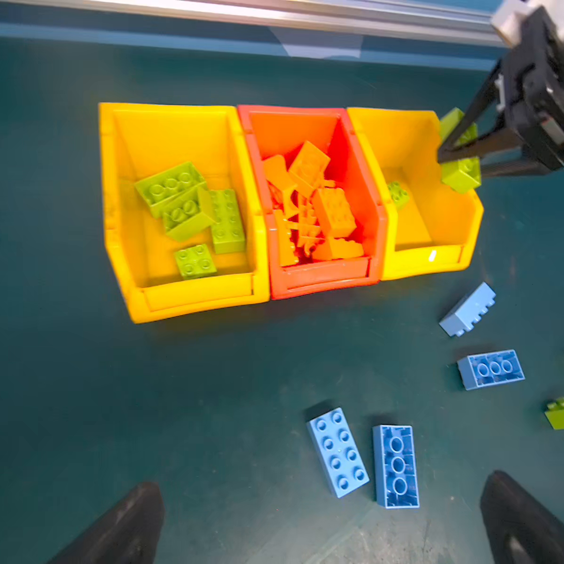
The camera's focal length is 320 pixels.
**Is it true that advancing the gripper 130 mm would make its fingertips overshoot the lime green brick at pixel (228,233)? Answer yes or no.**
no

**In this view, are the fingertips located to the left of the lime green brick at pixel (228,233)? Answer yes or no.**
no

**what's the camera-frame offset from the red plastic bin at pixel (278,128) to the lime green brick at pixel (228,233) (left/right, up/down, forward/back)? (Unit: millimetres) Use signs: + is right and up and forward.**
(-50, -106, -11)

